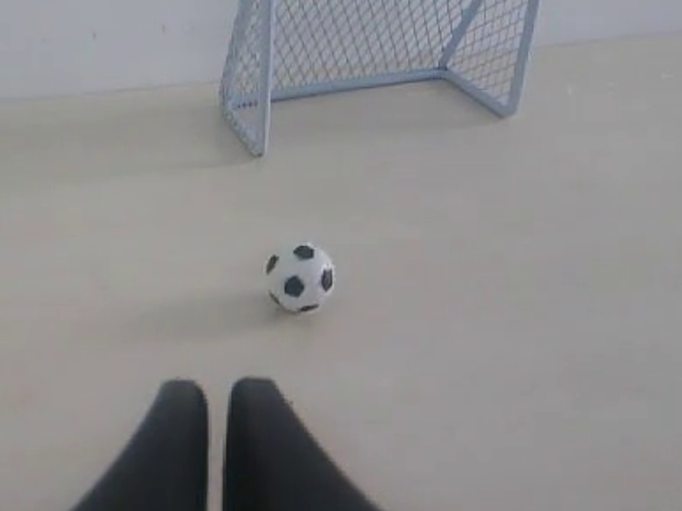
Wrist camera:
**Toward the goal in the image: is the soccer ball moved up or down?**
up

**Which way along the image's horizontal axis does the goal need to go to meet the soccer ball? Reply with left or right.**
left

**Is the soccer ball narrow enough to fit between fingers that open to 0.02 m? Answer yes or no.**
no

